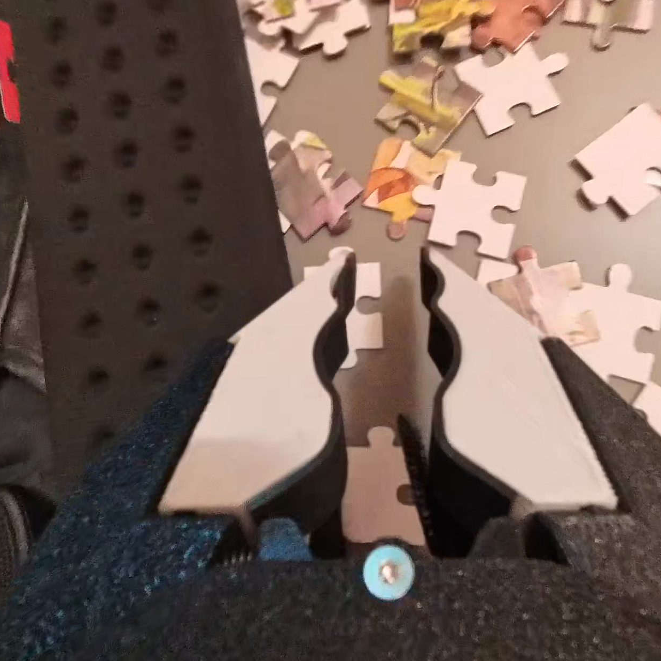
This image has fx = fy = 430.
What is the depth value of point x=441, y=185? 16.5cm
Distance of point x=352, y=542 from the lens? 16.7cm
Depth to point x=39, y=146, please. 18.9cm
Say which is nearer to the lens: point x=245, y=47 or point x=491, y=540. point x=491, y=540
How far from point x=245, y=47 is point x=39, y=146? 9.3cm
Estimate the camera's range to point x=462, y=325. 9.5cm
